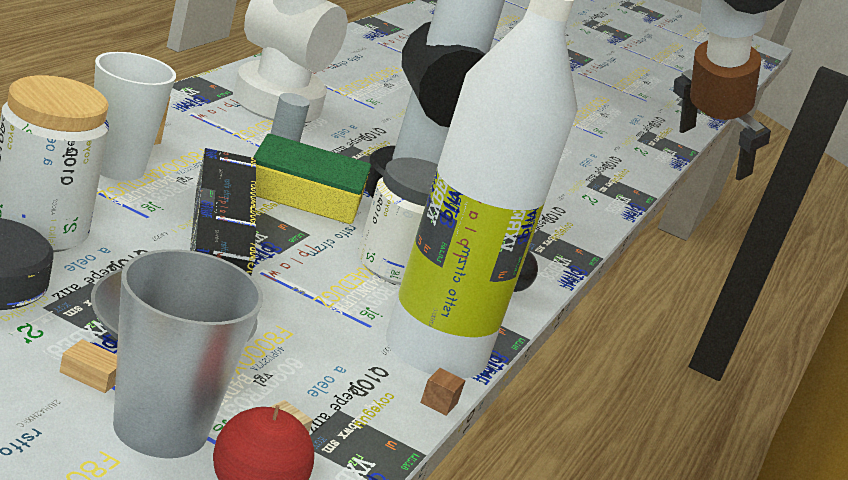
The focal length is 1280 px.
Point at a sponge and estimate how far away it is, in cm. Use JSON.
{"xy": [310, 178], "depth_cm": 120.0}
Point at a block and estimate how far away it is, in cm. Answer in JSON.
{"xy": [442, 391], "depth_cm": 96.7}
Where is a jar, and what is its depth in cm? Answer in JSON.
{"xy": [52, 156], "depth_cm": 97.6}
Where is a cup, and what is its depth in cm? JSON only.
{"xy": [131, 109], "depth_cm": 112.8}
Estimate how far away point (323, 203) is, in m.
1.210
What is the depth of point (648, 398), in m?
2.655
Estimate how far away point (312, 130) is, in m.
1.398
